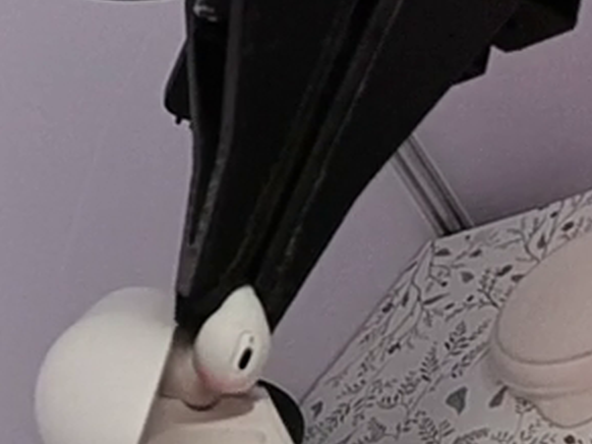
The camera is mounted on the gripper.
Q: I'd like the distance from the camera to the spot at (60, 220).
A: ~0.560 metres
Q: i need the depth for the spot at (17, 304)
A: ~0.521 metres
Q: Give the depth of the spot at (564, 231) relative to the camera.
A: ~0.625 metres
